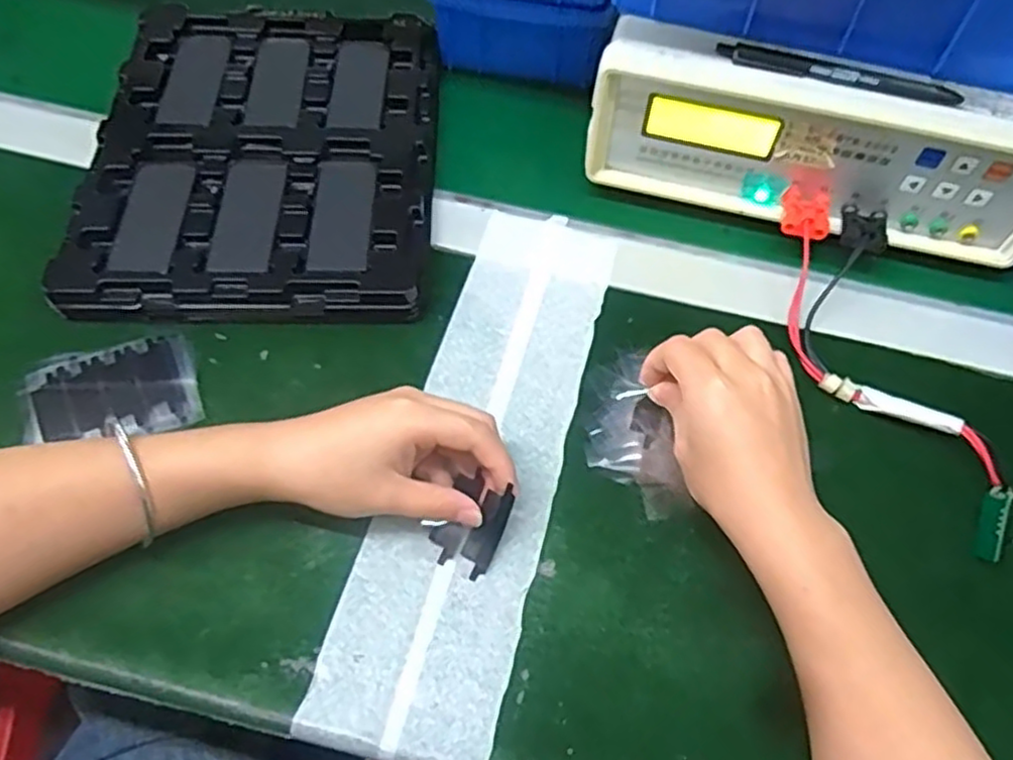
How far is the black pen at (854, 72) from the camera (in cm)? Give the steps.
Edges: (716, 48), (964, 98)
True span across the view: about 14.5 cm
Apparent span = sqrt((964 - 716)^2 + (98 - 48)^2) = 253 px
Focal length: about 710 px
Depth = focal length * true span / apparent span = 710 * 14.5 / 253 = 40.7 cm
